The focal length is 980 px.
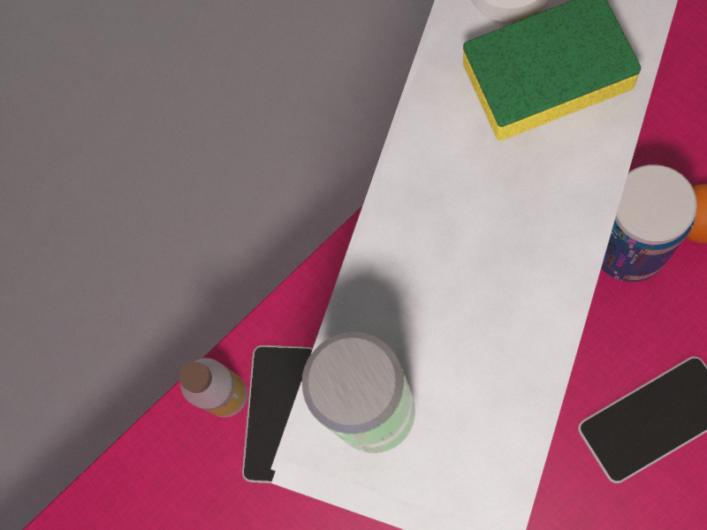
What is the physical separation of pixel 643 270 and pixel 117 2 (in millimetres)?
1489

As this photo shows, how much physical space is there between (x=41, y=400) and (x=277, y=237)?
22.03 inches

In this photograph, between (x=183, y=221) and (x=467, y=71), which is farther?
(x=183, y=221)

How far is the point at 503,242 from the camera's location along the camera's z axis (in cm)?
64.9

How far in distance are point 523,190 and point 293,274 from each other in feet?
1.668

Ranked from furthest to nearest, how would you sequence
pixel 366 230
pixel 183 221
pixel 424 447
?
pixel 183 221
pixel 366 230
pixel 424 447

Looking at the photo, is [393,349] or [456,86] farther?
[456,86]

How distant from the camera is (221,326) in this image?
6.258ft

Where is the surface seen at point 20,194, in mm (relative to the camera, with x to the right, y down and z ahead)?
(-693, -146, 2030)

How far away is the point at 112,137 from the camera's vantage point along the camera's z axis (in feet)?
6.699

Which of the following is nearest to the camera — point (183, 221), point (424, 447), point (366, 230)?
point (424, 447)

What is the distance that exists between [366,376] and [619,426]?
0.613m

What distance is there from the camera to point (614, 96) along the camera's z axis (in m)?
0.665

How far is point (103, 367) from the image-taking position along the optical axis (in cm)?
191.2

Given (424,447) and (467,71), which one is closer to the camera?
(424,447)

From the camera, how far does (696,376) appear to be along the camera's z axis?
104.0cm

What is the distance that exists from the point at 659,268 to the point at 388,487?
0.550 meters

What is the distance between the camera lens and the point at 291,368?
1090mm

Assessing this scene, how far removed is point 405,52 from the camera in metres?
2.020

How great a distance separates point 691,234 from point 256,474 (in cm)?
53.8

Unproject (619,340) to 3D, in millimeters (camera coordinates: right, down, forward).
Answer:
(290, 83, 1067)

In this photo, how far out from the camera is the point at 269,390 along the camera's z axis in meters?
1.086

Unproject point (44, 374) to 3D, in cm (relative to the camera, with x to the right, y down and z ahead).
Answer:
(-60.8, 21.7, 192.1)
